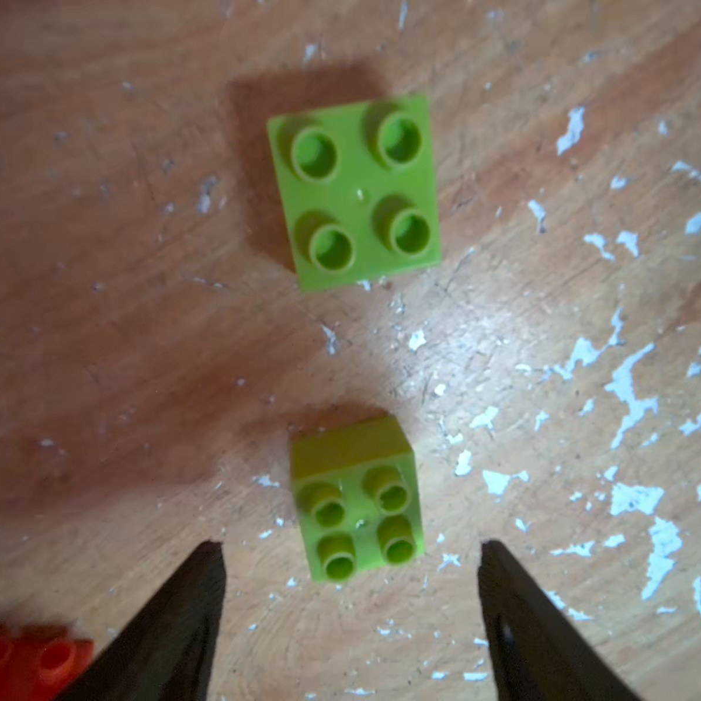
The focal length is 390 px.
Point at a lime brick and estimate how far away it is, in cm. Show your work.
Pixel: (351, 154)
Edge pixels: (282, 205), (435, 181)
Size in pixels = sqrt((435 - 282)**2 + (205 - 181)**2) = 155 px
Physical size ~ 3.1 cm
Distance from the camera = focal length * physical size / size in pixels = 390 * 3.1 / 155 = 7.8 cm
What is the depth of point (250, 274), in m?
0.097
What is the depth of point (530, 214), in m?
0.105
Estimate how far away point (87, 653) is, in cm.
11.9
